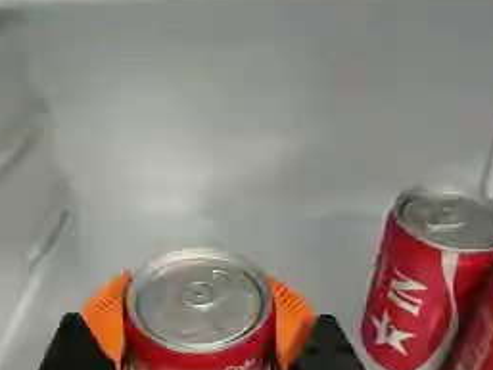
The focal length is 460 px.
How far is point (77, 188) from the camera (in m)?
0.421
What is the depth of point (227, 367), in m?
0.161
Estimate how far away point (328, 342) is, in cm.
15.0
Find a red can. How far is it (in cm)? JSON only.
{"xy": [444, 238], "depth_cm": 21.3}
